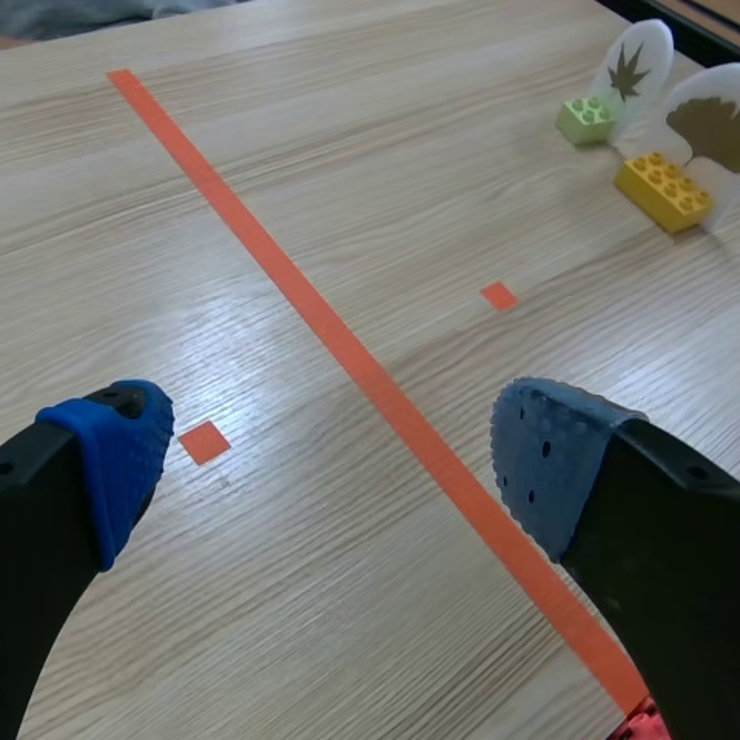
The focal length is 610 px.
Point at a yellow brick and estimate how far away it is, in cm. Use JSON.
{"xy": [663, 188], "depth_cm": 42.4}
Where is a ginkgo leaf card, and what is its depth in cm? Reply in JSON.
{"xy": [722, 137], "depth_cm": 39.6}
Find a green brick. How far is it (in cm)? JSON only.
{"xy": [586, 117], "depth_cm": 45.4}
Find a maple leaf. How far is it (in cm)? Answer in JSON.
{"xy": [628, 73], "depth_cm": 43.8}
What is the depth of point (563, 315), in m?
0.37
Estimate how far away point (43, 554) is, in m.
0.09
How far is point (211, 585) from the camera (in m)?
0.27
